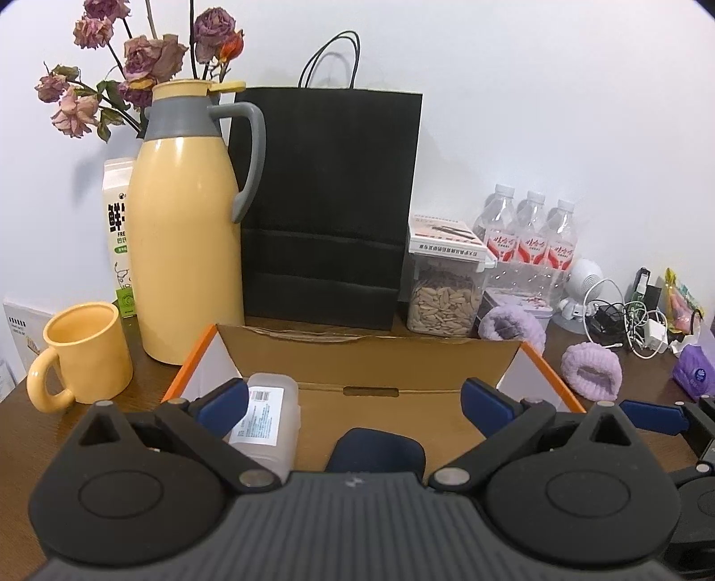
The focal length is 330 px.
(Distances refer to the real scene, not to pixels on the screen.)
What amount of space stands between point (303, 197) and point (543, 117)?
0.431 metres

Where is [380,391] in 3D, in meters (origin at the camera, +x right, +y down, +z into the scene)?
(0.026, 0.099, 0.345)

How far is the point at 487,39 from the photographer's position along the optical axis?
397 mm

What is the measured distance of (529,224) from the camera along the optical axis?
500mm

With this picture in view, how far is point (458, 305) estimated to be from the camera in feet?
1.479

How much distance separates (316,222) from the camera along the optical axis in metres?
0.436

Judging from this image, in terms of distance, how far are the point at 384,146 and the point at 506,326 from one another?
274 millimetres

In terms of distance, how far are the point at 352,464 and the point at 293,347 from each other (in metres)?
0.132

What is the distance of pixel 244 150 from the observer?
0.403 metres

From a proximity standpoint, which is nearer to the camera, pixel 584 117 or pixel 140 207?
pixel 140 207

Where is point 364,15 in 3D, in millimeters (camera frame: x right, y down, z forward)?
(14, -454, 393)

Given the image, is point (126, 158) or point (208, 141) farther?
point (126, 158)

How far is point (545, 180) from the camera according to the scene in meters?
0.493

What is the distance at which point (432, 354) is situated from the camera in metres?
0.330

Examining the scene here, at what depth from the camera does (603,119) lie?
0.431 m

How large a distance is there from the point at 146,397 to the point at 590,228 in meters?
0.750

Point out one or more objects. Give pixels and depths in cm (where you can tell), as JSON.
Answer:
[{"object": "dark blue case", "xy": [378, 449], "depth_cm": 24.4}, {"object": "open cardboard box", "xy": [371, 362], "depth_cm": 33.1}, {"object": "clear plastic container", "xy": [268, 425]}, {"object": "yellow jug", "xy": [188, 250], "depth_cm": 30.6}, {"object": "black paper bag", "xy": [329, 210], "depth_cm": 42.8}, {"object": "seed jar", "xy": [443, 295], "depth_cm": 44.8}]

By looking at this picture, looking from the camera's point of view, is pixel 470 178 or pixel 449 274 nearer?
pixel 449 274
